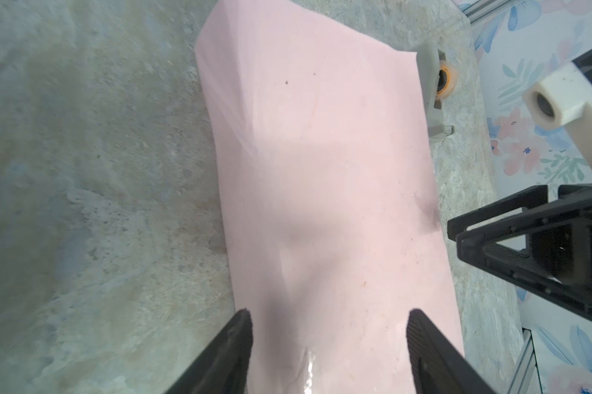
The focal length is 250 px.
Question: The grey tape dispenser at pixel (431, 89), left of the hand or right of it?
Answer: To center on the grey tape dispenser at pixel (431, 89), the arm must translate right.

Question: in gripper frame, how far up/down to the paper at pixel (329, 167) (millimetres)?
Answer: The up/down move of the end effector in its own frame that lines it up with the paper at pixel (329, 167) is 30 millimetres up.

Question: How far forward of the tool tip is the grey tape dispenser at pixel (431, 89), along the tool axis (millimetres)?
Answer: Ignoring sideways offset, the grey tape dispenser at pixel (431, 89) is ahead of the fingertips along the gripper's pointing direction by 259 millimetres.

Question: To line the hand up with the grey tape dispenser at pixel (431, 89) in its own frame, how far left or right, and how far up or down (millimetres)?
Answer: Aligning the claw with the grey tape dispenser at pixel (431, 89) in the gripper frame takes 127 millimetres right and 42 millimetres up.

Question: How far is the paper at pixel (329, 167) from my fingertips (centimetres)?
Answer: From the fingertips, the distance to the paper at pixel (329, 167) comes to 7.3 centimetres.

